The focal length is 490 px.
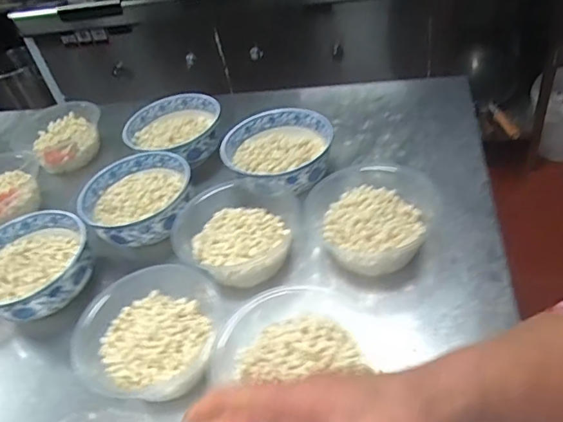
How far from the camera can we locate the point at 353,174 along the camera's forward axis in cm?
72.1

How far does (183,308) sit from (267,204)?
8.45 inches

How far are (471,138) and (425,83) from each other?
0.182 meters

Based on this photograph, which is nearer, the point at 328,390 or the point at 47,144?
the point at 328,390

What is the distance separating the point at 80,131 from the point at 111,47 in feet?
3.336

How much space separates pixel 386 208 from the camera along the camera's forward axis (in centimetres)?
66.3

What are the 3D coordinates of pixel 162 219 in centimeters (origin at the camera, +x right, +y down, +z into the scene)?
(-17.1, 1.2, 70.6)

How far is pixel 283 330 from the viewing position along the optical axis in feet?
1.825

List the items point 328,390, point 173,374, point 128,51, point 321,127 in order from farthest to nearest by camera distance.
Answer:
point 128,51, point 321,127, point 173,374, point 328,390

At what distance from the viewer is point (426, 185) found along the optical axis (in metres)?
0.697

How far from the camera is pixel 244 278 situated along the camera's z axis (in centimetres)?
64.0

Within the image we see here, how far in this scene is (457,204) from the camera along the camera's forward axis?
70.4 cm

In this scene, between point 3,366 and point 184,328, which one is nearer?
point 184,328

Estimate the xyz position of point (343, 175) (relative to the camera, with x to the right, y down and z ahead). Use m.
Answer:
(0.090, -0.052, 0.723)

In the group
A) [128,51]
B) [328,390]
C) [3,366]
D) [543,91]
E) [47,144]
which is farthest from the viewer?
[128,51]

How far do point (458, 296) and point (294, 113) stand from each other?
0.395m

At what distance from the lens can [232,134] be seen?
2.681 ft

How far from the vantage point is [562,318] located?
0.327 meters

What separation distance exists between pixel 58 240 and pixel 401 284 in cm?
50.0

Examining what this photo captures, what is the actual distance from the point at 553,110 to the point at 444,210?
4.095ft

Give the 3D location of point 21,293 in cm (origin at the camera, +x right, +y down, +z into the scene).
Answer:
(-35.0, 11.1, 66.5)

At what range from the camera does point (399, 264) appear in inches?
24.06
